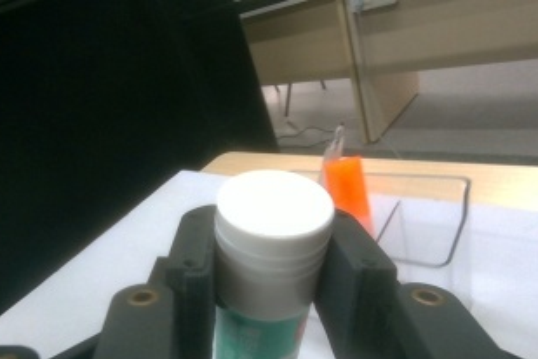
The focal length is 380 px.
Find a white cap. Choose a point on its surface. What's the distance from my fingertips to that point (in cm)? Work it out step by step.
Where the fingertips would meet: pixel (260, 238), depth ≈ 11.2 cm
White cap: pixel (274, 204), depth ≈ 8.5 cm
Forward = object depth − fingertip depth = 8.5 − 11.2 = -2.7 cm
Right of the fingertips ≈ 0.1 cm
Down from the fingertips ≈ -1.0 cm
Distance = √(forward² + right² + down²) = √((-2.7)² + 0.1² + (-1.0)²) = 2.9 cm
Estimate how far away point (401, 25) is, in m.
1.429
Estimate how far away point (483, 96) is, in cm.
182.4
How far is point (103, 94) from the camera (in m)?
1.174
